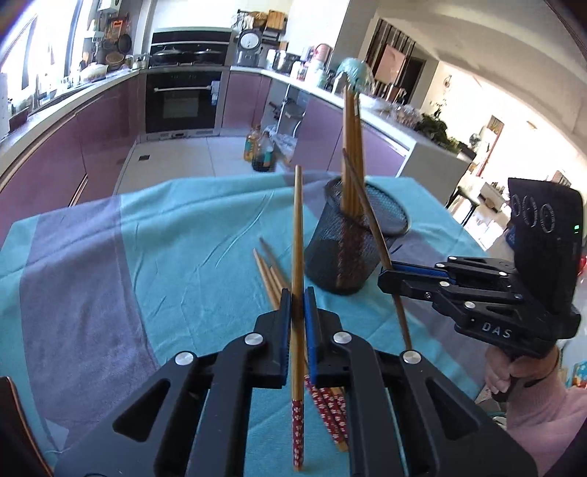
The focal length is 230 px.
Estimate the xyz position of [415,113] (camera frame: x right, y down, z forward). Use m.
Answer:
(0.563, -0.579, 0.832)

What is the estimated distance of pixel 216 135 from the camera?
206.7 cm

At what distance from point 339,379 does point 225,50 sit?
2.577 meters

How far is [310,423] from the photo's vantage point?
12.1cm

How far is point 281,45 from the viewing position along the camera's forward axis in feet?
6.041

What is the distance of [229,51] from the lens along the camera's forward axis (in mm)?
1655

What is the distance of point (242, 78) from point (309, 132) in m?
1.157

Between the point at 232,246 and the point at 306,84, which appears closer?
the point at 232,246

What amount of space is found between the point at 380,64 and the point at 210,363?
3.944 metres

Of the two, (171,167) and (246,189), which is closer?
(246,189)

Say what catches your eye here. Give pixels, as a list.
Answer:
- table (84,293)
- wooden chopstick (298,278)

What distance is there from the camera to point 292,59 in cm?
149.2

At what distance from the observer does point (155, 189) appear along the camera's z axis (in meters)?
0.245

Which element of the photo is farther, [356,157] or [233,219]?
[233,219]

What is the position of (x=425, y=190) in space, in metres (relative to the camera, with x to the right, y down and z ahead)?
(0.320, -0.113, 0.483)

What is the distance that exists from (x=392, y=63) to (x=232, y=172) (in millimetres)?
3217

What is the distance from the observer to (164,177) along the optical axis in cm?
140.7

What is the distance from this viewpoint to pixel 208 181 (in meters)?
0.278
